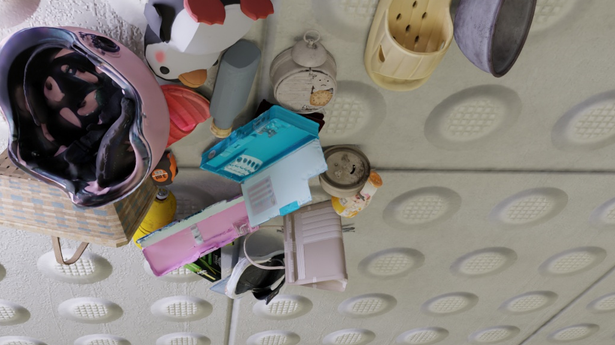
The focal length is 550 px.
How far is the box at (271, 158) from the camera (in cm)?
92.5
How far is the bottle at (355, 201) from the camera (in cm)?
106.0
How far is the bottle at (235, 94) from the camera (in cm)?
83.2
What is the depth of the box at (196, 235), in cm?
105.5
